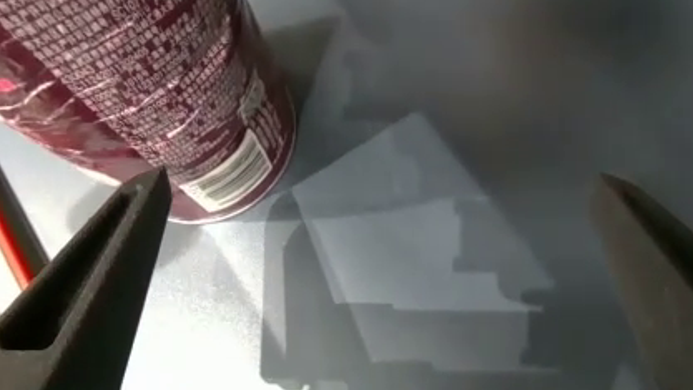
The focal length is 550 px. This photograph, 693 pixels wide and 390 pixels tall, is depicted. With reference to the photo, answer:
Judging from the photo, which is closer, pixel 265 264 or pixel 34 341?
pixel 34 341

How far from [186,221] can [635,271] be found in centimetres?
14.7

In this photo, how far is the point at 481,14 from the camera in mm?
216

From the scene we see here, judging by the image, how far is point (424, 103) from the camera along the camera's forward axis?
20.6cm

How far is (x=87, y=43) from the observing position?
9.0 centimetres

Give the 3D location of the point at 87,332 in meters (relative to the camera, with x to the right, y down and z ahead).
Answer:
(-0.039, 0.021, 0.081)

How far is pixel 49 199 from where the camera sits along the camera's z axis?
0.205 meters

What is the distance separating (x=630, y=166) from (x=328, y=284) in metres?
0.117

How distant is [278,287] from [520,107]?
0.367 ft

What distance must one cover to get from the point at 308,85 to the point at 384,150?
0.040 metres

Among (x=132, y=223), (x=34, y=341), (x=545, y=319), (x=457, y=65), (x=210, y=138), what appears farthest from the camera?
(x=457, y=65)

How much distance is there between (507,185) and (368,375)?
0.083 m

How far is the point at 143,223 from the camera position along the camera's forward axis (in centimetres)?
10.6

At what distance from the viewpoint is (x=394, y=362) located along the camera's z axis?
18.1 centimetres

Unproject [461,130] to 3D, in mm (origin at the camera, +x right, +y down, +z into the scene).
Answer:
(43, -24, 203)

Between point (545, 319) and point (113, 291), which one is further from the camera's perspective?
point (545, 319)

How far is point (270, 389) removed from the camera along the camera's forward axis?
0.180 m

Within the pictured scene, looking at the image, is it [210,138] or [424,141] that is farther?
[424,141]

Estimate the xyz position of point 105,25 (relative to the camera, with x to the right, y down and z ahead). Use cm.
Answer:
(-3.9, -2.8, 8.9)

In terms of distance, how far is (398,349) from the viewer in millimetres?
182

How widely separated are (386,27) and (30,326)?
0.567 ft

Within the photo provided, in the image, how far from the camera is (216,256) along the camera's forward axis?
194mm

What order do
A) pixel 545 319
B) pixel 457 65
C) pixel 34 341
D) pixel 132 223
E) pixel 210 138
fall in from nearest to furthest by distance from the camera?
pixel 34 341 < pixel 132 223 < pixel 210 138 < pixel 545 319 < pixel 457 65
